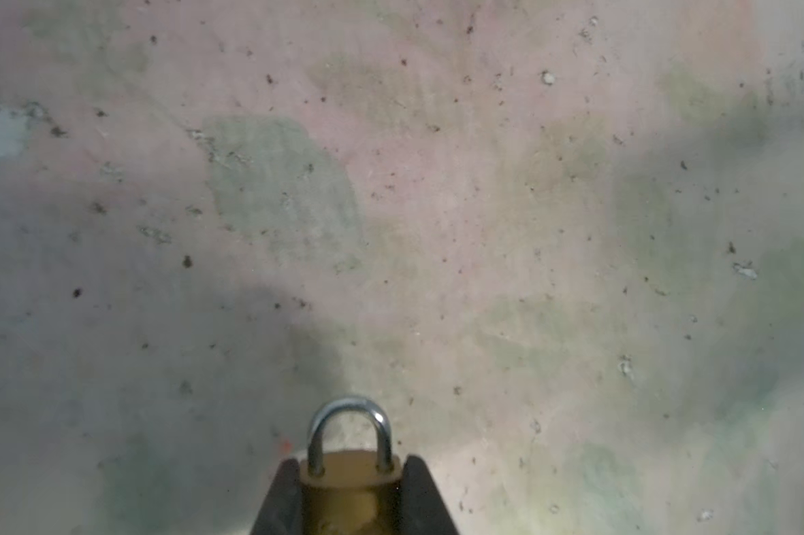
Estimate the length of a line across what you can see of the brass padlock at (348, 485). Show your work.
True size ≈ 1.8 cm
Edges: (301, 485), (399, 485)
Apparent size = 399 - 301 = 98 px
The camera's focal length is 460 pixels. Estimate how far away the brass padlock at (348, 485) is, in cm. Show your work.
Depth = focal length * true size / apparent size = 460 * 1.8 / 98 = 8.4 cm
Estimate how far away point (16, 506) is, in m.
0.101
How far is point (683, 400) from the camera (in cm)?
15.2
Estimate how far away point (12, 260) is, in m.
0.102
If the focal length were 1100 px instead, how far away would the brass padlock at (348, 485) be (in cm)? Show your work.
Depth = focal length * true size / apparent size = 1100 * 1.8 / 98 = 20.2 cm
